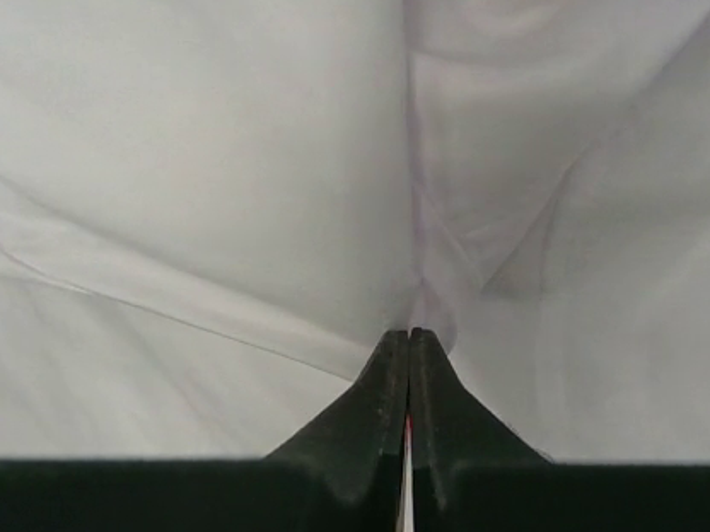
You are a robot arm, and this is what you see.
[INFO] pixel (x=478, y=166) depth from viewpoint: 164 millimetres
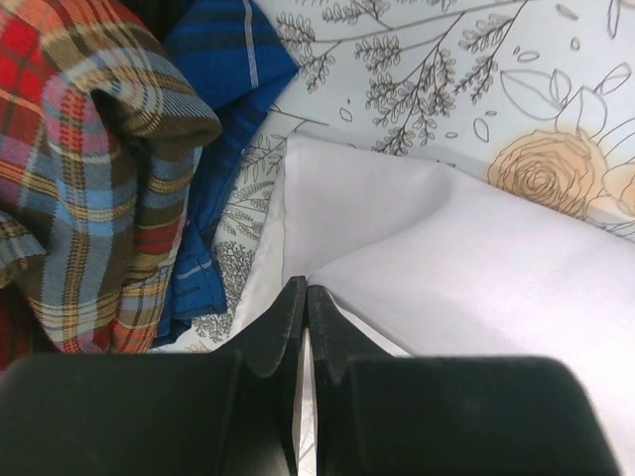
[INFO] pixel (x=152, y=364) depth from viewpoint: 33 millimetres
